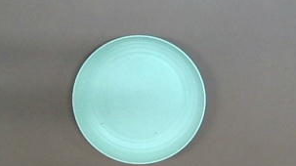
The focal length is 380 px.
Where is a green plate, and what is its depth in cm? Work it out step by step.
Position in the image: (138, 99)
Endpoints: (72, 100), (206, 100)
Span in the image = 206 - 72 = 134 px
True span ≈ 22.6 cm
Distance = focal length * true span / span in the image = 380 * 22.6 / 134 = 64.1 cm
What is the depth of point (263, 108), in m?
0.666
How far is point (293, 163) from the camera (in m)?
0.682
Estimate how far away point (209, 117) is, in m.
0.666
